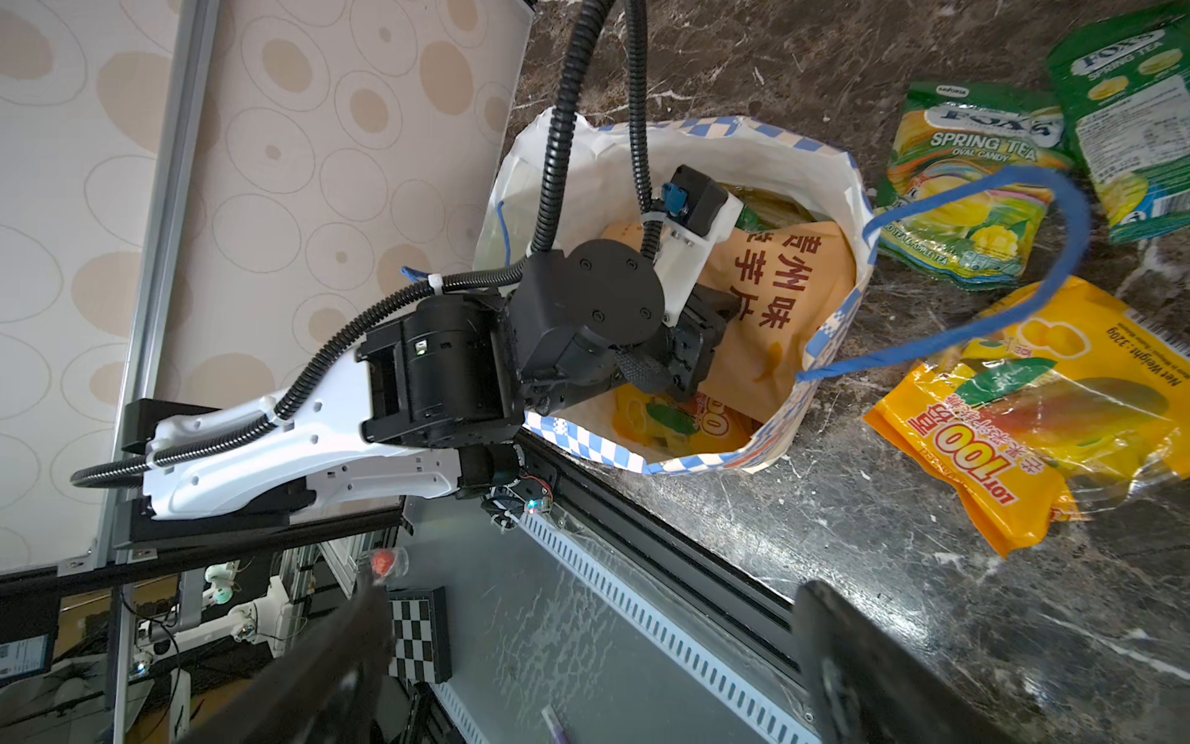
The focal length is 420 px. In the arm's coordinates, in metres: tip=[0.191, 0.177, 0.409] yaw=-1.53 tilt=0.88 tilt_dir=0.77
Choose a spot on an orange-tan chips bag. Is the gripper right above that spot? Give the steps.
Orange-tan chips bag: at (786, 284)
Where the gripper would land: (848, 470)
Error right in the image ~ -0.017 m
Error up in the image ~ 0.148 m
Image right, in the arm's axes = (cos(yaw), sin(yaw)) = (cos(-1.53), sin(-1.53)) = (0.041, -0.999)
Image up, in the arm's axes = (-sin(yaw), cos(yaw)) = (0.999, 0.041)
Move = error right * image right + error up * image up = -0.017 * (0.041, -0.999) + 0.148 * (0.999, 0.041) = (0.147, 0.023) m
Target = tip + move = (0.191, 0.177) + (0.147, 0.023) = (0.338, 0.200) m
Length of the move = sqrt(0.147**2 + 0.023**2) = 0.149 m
Lined up (within 0.02 m)? 0.149 >= 0.02, so no
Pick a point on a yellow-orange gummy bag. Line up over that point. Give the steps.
Yellow-orange gummy bag: at (1031, 419)
Where the gripper would land: (848, 470)
Error right in the image ~ 0.122 m
Error up in the image ~ 0.042 m
Image right, in the arm's axes = (cos(yaw), sin(yaw)) = (cos(-1.53), sin(-1.53)) = (0.041, -0.999)
Image up, in the arm's axes = (-sin(yaw), cos(yaw)) = (0.999, 0.041)
Move = error right * image right + error up * image up = 0.122 * (0.041, -0.999) + 0.042 * (0.999, 0.041) = (0.047, -0.120) m
Target = tip + move = (0.191, 0.177) + (0.047, -0.120) = (0.238, 0.057) m
Length of the move = sqrt(0.047**2 + (-0.120)**2) = 0.129 m
Lined up already (within 0.02 m)? 0.129 >= 0.02, so no
